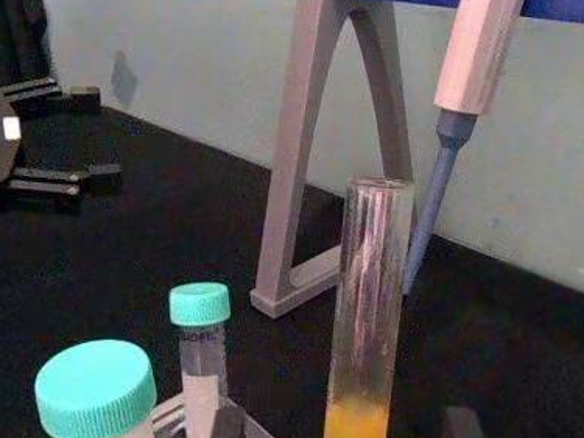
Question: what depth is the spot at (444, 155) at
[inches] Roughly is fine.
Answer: 11 in.

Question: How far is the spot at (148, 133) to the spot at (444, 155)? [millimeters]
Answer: 535 mm.

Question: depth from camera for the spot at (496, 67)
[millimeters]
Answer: 271 mm.

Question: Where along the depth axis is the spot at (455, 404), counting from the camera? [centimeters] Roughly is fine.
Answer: 34 cm.

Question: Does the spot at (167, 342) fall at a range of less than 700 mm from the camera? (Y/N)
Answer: Y.

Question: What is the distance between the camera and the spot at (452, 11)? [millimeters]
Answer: 440 mm.

